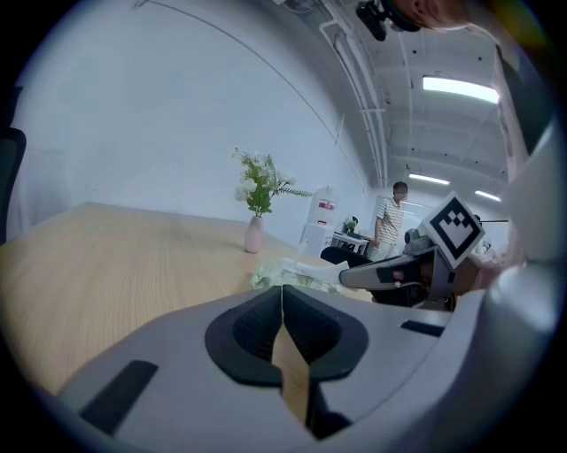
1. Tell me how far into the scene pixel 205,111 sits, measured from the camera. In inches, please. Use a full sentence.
Relative to the camera, pixel 205,111 sits at a depth of 23.1 inches.
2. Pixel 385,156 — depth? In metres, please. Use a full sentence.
In camera coordinates, pixel 385,156 has a depth of 2.434 metres.
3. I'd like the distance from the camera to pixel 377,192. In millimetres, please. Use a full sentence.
Pixel 377,192 has a depth from the camera of 4011 millimetres.
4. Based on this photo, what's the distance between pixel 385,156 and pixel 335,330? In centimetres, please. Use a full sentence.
In the real scene, pixel 385,156 and pixel 335,330 are separated by 372.0 centimetres, point to point.
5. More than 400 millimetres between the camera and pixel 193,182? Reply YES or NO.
YES.
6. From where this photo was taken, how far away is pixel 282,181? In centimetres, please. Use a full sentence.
The camera sees pixel 282,181 at a depth of 35.1 centimetres.
